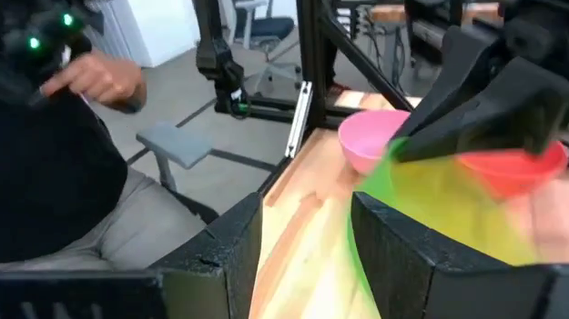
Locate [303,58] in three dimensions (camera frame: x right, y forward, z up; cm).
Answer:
(3.7, 57.6, 19.7)

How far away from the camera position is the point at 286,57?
3123 mm

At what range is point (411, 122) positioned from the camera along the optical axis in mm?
177

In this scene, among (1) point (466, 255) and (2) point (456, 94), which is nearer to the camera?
(1) point (466, 255)

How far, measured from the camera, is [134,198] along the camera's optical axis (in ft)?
2.48

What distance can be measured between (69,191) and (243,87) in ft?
1.48

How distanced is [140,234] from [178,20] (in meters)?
3.70

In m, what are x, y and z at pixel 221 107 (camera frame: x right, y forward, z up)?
(-0.160, 0.754, 0.132)

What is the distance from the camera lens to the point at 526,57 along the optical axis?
0.528 feet

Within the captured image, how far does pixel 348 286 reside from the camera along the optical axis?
0.36 meters

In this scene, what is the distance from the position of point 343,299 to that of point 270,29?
267.5 centimetres

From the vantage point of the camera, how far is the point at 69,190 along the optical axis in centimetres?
62.7

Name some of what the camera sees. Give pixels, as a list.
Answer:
- blurred lime bowl (423,195)

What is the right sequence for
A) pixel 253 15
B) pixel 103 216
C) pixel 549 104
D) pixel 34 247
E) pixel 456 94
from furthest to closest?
pixel 253 15 → pixel 103 216 → pixel 34 247 → pixel 456 94 → pixel 549 104

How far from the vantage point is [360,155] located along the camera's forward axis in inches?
17.64

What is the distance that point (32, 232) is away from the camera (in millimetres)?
597

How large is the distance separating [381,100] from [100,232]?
0.74 m

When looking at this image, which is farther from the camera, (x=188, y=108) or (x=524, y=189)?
(x=188, y=108)
